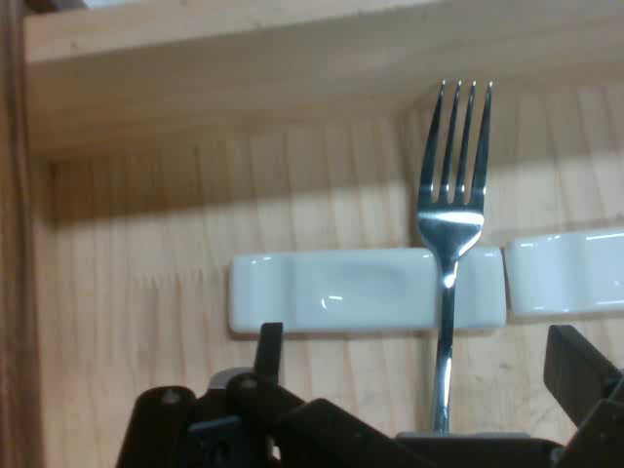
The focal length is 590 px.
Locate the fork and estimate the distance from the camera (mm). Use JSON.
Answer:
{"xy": [451, 223], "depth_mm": 250}

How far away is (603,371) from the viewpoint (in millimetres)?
138

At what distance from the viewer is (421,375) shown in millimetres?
250

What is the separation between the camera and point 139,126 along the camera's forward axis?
24.9 cm

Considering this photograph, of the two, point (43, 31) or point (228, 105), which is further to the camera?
point (228, 105)

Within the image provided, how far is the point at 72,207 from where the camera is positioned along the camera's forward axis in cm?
27.7

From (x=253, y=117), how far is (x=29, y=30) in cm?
9.4

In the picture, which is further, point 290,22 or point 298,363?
point 298,363

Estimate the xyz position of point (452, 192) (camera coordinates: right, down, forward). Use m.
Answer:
(0.061, -0.018, 0.256)

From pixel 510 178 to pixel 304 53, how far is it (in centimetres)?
11.3

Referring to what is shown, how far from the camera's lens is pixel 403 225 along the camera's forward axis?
0.26 m

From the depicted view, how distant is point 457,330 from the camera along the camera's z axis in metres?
0.25

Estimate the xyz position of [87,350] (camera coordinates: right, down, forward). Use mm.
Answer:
(-100, 52, 264)

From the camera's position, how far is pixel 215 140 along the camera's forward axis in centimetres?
27.5

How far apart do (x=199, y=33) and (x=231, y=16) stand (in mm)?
11

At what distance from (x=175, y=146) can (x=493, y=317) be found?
0.529 feet

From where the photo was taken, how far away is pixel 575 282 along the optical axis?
24.2cm

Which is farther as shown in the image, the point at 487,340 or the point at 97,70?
the point at 487,340
